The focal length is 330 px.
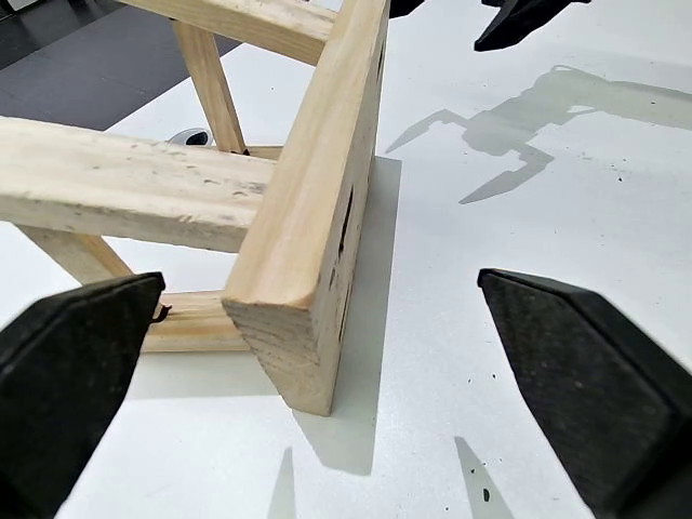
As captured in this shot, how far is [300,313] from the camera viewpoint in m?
0.078

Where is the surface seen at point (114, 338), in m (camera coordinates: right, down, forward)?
(-0.053, 0.016, 0.077)

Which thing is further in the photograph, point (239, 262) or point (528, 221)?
point (528, 221)

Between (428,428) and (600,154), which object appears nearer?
(428,428)

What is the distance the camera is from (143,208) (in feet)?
0.308

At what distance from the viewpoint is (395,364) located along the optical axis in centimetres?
19.0

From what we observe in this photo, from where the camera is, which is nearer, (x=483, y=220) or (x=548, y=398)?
(x=548, y=398)

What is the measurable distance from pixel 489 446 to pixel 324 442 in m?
0.082

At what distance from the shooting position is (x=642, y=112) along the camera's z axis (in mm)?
306

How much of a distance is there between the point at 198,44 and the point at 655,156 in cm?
35.9

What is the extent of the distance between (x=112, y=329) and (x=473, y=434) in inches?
6.47

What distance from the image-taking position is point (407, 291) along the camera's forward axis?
0.714ft

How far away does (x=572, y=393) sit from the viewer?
0.207 ft

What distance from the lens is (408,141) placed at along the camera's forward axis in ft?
1.045

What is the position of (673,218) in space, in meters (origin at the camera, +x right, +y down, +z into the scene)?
(0.235, -0.037, 0.230)

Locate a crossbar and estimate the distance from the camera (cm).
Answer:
[213, 89], 23.8 cm

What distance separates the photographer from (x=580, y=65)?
1.212ft
